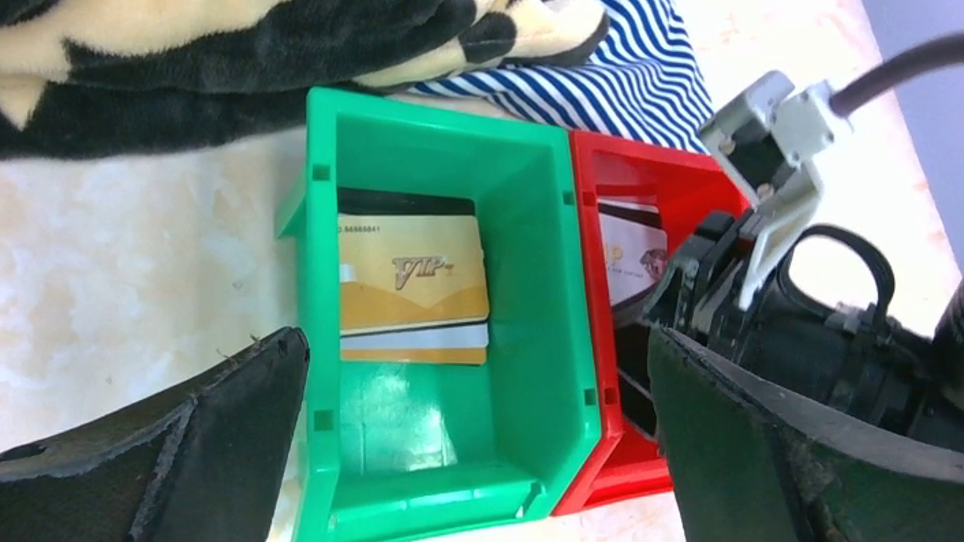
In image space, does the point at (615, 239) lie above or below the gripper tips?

Above

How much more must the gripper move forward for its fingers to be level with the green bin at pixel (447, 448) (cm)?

4.1 centimetres

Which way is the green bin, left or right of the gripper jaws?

Left

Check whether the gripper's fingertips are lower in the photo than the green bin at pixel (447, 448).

No

